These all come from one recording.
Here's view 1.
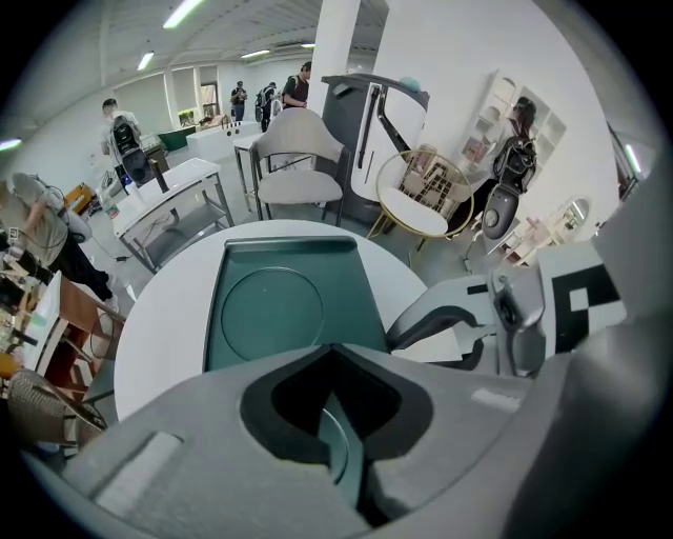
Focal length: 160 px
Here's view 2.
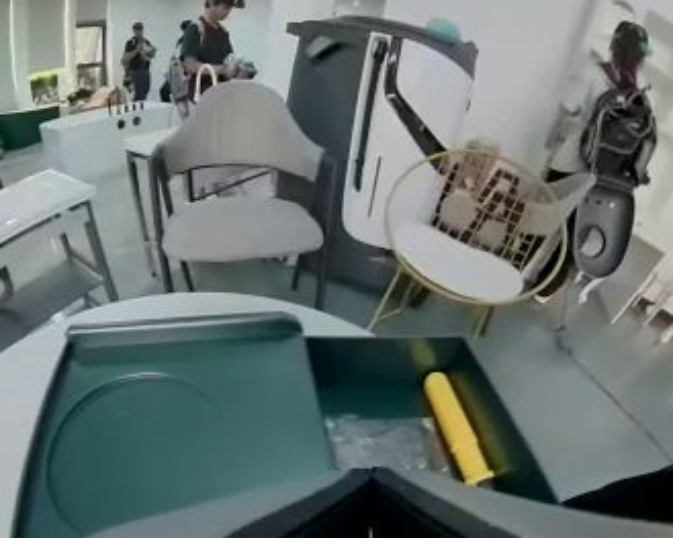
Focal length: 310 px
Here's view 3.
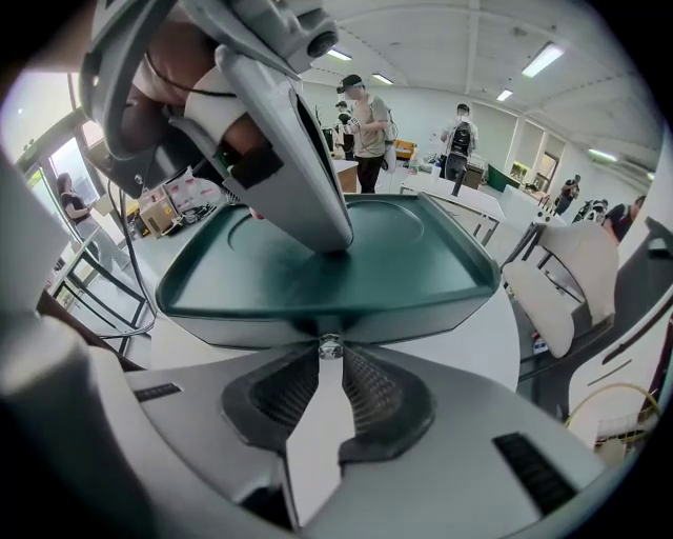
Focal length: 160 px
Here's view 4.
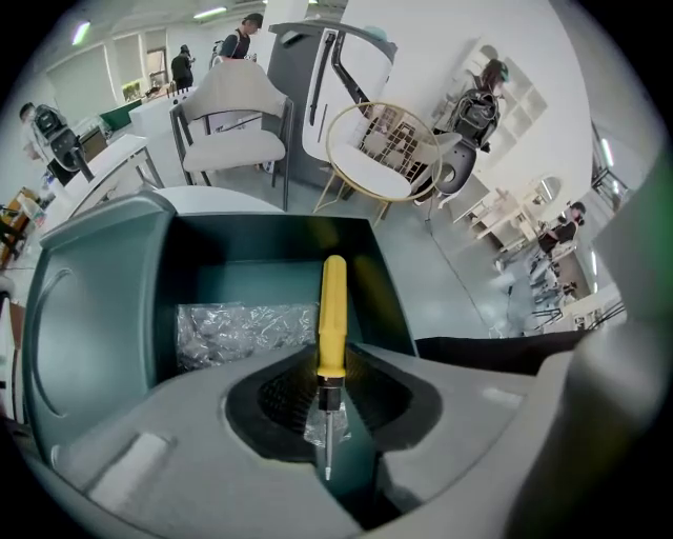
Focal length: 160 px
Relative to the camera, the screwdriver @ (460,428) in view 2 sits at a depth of 19.0 cm.
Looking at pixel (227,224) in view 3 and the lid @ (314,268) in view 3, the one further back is pixel (227,224) in view 3.
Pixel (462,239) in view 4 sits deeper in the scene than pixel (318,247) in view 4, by 138.2 cm.
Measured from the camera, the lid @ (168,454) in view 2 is 11.7 cm away.
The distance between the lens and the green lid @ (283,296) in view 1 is 13.5 cm.
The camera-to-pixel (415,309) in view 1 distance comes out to 12.4 cm.
